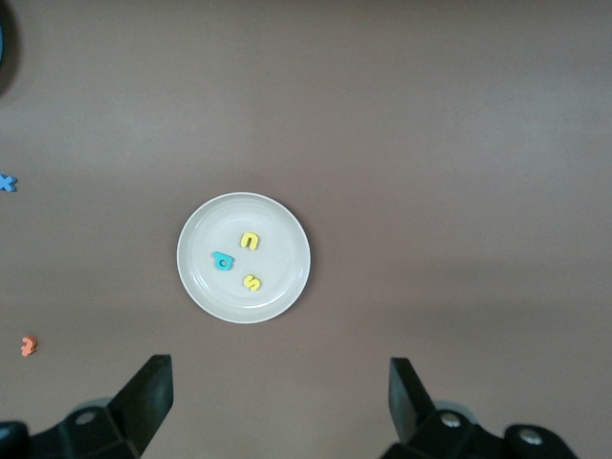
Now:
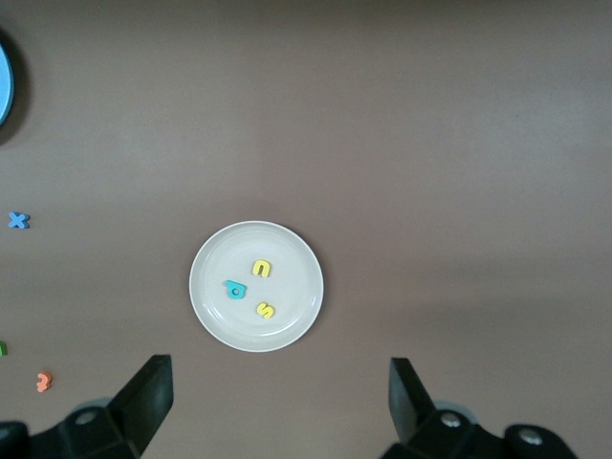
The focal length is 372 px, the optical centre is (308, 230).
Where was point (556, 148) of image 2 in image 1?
[545, 133]
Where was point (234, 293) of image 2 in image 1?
[222, 264]
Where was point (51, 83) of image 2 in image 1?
[41, 43]
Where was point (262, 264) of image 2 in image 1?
[250, 236]
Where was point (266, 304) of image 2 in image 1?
[253, 277]
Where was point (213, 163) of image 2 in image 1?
[205, 133]
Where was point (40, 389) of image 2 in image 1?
[25, 353]
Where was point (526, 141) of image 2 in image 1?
[517, 124]
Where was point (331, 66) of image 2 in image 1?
[327, 40]
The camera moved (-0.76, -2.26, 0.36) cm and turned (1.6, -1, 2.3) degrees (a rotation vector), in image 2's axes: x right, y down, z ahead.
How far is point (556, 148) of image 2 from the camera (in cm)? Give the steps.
Same point in image 1: (545, 133)
Lens distortion: small
With the camera's turn undone = (545, 133) rotated by (-1.6, 1, -2.3) degrees = (549, 133)
Disparity in y = 133 − 148 = -15 px
Pixels from centre = 133 − 230 = -97 px
Depth = (focal length × move down − pixels from centre × move ahead) / disparity = (372 × (-2.26) − (-97) × 0.36) / (-15) = (-840.72 − (-34.92)) / (-15) = -805.8 / (-15) = 53.7 cm
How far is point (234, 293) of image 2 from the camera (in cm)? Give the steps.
Same point in image 1: (222, 264)
Lens distortion: small
With the camera's turn undone = (222, 264) rotated by (-1.6, 1, -2.3) degrees = (230, 278)
Disparity in y = 278 − 293 = -15 px
Pixels from centre = 278 − 230 = 48 px
Depth = (focal length × move down − pixels from centre × move ahead) / disparity = (372 × (-2.26) − 48 × 0.36) / (-15) = (-840.72 − 17.28) / (-15) = -858 / (-15) = 57.2 cm
